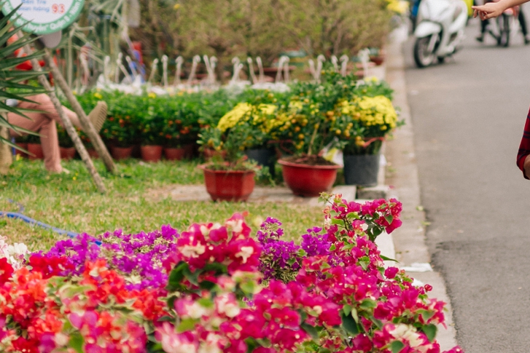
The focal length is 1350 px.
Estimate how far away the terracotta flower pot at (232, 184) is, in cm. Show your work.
Edges: (204, 183), (254, 187)
Real size ≈ 35.1 cm
Apparent size = √((254 − 204)² + (187 − 183)²) = 50 px
Depth = focal length × real size / apparent size = 1350 × 35.1 / 50 = 947.7 cm
